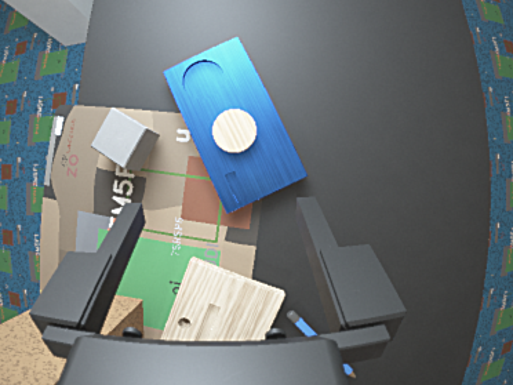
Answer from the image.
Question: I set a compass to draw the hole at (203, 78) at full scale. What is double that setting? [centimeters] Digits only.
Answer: 4.6

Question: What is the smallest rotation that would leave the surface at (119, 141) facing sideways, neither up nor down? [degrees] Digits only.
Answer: 90

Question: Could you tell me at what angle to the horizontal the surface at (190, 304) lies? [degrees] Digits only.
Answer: 0

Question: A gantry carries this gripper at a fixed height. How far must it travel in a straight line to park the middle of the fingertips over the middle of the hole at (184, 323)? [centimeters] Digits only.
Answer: 15.6

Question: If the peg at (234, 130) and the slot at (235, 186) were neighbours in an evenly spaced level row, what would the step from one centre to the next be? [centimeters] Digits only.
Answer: 5.6

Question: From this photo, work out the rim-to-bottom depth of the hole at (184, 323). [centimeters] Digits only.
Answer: 1.5

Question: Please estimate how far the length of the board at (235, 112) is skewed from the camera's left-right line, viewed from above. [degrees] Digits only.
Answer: 65

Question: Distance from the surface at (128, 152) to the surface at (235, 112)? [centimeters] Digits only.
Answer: 11.5

